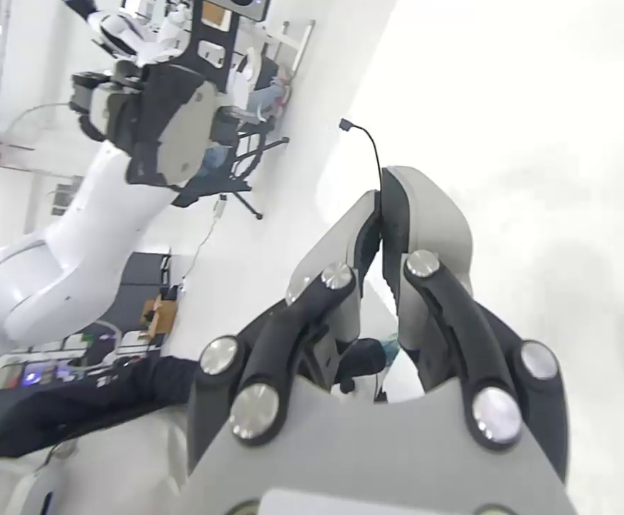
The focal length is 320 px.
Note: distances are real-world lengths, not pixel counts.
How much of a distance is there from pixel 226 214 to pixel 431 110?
3.532 m

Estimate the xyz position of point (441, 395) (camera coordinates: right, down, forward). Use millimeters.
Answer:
(26, 26, 65)

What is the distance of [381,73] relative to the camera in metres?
0.431

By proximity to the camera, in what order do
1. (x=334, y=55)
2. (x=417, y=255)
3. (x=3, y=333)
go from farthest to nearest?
(x=334, y=55) > (x=3, y=333) > (x=417, y=255)

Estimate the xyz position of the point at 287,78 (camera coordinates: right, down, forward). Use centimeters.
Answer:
(-22.0, -154.1, 257.9)

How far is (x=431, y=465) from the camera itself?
5.8 centimetres

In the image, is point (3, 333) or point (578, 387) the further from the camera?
point (3, 333)

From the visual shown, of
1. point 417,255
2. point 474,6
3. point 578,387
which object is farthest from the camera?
point 474,6

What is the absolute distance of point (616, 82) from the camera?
17.3 cm

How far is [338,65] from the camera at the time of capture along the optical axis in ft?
6.346

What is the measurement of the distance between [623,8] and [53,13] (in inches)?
282.89

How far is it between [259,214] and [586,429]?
2739mm

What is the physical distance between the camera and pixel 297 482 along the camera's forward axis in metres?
0.061

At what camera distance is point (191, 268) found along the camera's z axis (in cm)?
454.9

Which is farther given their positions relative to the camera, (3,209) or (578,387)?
(3,209)

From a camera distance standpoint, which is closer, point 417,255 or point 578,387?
point 417,255

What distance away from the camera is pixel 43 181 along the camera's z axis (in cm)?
598.8

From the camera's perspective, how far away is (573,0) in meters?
0.195

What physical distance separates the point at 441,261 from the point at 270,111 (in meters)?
2.903

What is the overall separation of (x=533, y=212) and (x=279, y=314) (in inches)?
9.62

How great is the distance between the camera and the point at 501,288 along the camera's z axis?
256 mm

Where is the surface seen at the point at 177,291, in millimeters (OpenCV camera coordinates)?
(-1711, 369, 4927)

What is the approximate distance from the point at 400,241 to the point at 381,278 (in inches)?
11.80
